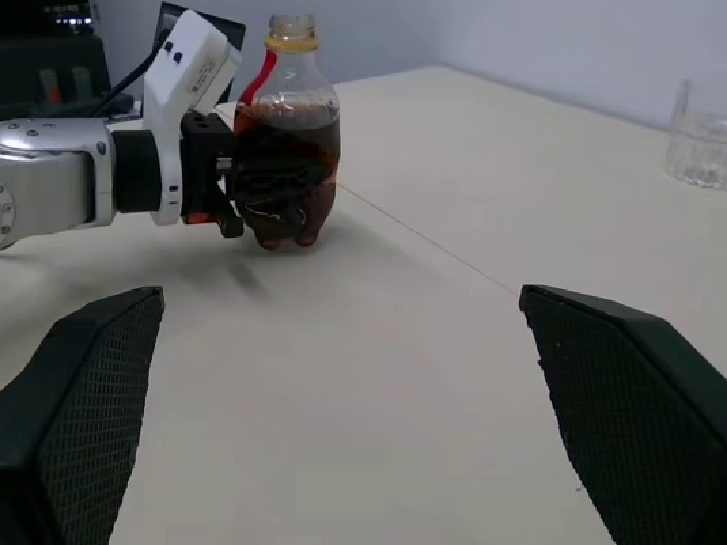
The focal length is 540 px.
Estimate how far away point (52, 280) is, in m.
0.354
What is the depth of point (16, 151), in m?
0.275
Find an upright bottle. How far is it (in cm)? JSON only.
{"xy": [286, 146], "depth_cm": 33.3}
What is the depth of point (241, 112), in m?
0.333
